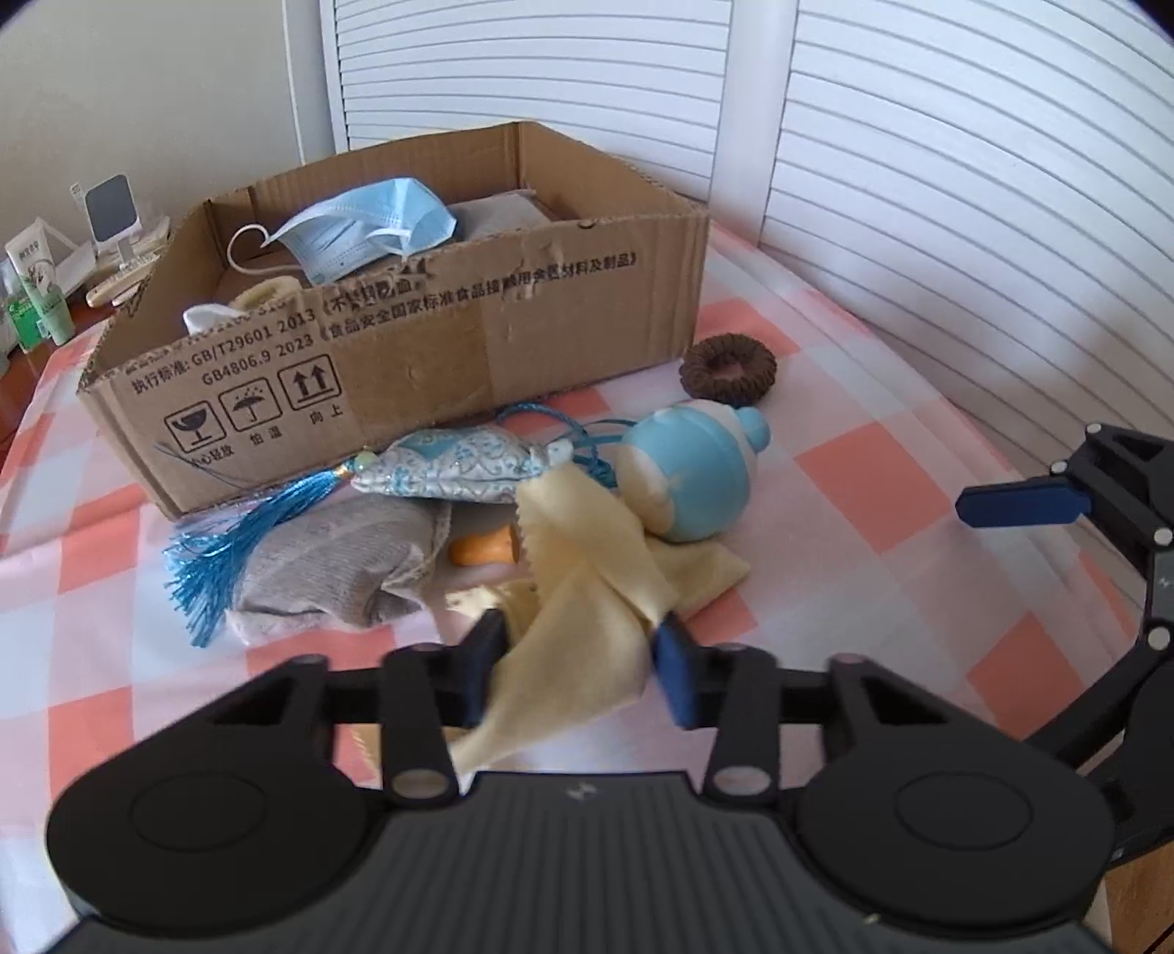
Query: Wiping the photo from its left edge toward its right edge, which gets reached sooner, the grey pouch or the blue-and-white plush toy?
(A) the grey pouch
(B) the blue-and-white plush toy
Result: A
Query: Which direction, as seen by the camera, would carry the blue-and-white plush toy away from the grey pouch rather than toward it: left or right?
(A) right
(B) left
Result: A
